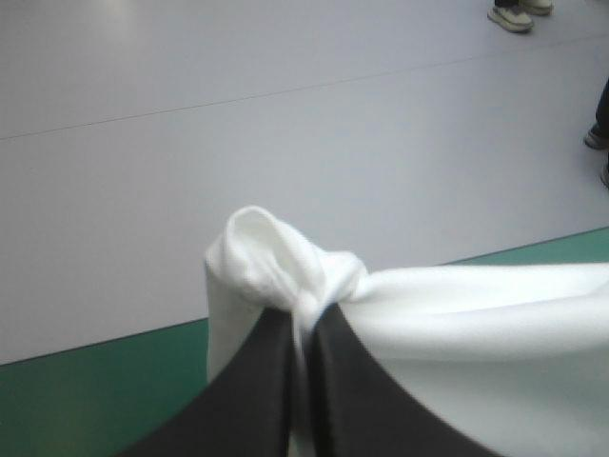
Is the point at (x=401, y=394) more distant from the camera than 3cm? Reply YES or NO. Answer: YES
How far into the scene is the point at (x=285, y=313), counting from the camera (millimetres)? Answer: About 104mm
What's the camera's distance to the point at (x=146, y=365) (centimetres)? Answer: About 48.9cm
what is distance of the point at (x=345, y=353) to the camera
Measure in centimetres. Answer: About 8.7cm
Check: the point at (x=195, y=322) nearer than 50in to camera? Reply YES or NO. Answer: YES
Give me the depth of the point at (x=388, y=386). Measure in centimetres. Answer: About 7.7cm
